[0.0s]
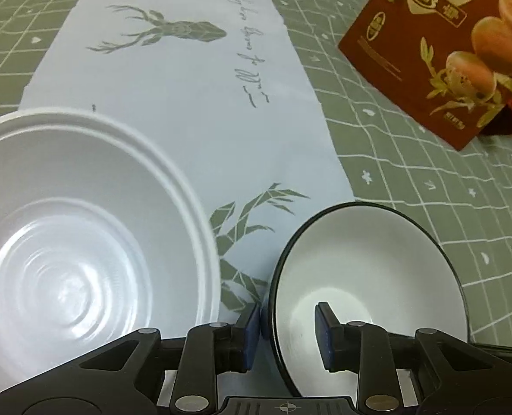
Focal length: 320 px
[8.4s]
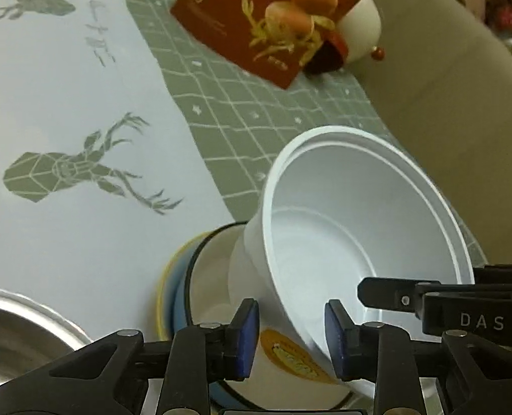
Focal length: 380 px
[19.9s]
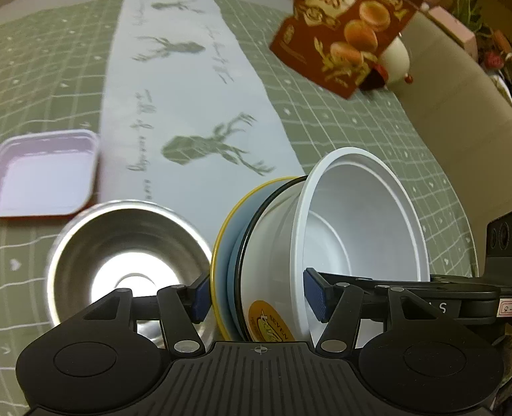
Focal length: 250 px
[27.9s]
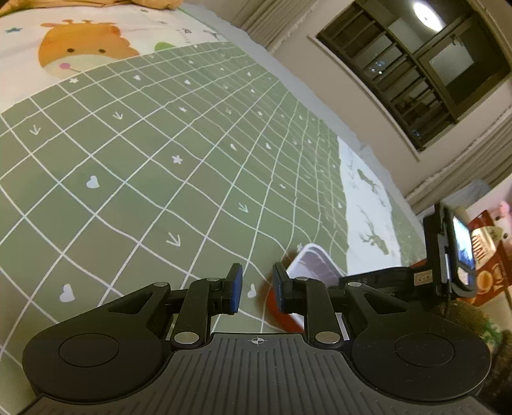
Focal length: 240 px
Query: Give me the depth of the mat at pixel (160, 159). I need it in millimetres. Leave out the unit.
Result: 252
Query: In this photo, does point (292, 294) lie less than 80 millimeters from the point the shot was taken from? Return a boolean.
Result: false
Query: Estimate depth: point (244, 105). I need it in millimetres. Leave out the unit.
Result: 467
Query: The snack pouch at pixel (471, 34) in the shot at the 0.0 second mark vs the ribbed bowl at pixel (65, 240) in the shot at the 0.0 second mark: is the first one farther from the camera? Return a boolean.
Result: true
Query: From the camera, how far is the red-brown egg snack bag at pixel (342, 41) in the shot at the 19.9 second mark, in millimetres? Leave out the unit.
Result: 456
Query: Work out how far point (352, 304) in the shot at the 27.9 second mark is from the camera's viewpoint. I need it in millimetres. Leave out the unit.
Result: 81
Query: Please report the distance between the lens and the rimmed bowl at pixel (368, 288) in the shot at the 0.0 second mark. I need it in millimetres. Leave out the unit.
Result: 197
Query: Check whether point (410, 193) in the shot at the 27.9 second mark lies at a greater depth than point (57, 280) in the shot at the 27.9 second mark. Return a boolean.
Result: true
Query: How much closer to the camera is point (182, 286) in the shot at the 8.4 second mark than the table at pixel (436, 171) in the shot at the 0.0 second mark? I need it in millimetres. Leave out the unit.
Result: 145
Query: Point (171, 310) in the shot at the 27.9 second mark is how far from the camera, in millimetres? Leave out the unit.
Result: 85
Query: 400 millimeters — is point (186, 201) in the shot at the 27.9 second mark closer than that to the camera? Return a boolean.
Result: true
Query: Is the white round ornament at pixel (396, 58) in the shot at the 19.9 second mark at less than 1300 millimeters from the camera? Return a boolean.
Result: true
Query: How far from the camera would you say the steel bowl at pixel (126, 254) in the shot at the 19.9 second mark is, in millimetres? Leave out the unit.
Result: 238
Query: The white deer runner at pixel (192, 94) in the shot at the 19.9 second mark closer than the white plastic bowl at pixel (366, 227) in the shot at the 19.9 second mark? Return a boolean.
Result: false
